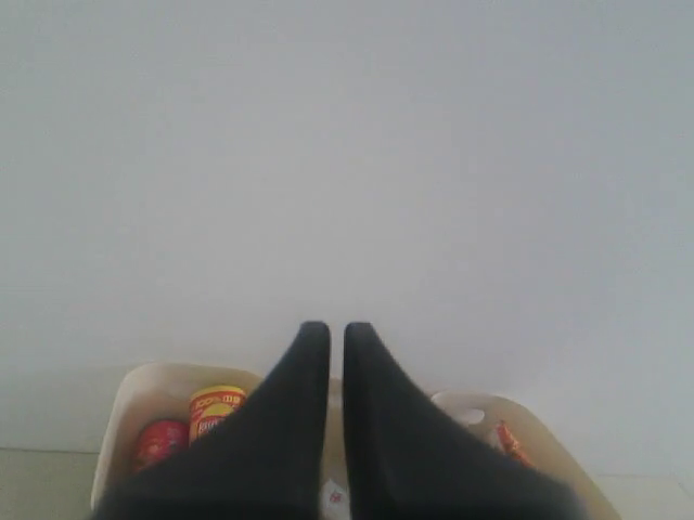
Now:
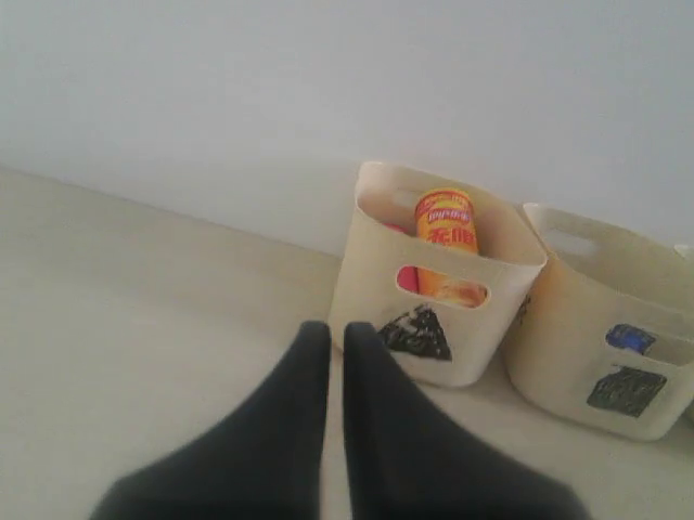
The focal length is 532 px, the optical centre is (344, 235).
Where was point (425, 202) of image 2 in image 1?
[196, 404]
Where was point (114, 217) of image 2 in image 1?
out of view
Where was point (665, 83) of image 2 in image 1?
[400, 275]
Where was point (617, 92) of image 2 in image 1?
[361, 285]
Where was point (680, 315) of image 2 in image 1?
out of view
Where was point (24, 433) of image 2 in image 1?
out of view
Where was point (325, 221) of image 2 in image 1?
[96, 425]
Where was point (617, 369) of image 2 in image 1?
out of view
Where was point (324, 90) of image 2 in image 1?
[70, 312]
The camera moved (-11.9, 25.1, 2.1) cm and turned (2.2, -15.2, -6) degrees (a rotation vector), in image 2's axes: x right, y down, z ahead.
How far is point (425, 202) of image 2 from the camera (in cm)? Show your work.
Same point in image 1: (196, 404)
Lens distortion: small
With the camera's turn undone = (196, 404) rotated by (-2.2, 15.2, 6) degrees = (322, 411)
Disparity in y = 411 − 202 = 209 px
Pixels from centre = 411 − 235 = 176 px
Depth = (focal length × move down − pixels from centre × move ahead) / disparity = (532 × 25.1 − 176 × 2.1) / 209 = (13353.2 − 369.6) / 209 = 12983.6 / 209 = 62.1 cm
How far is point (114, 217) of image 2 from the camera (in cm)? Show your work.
Same point in image 1: out of view, so can't triangulate
Estimated depth ≈ 64.8 cm
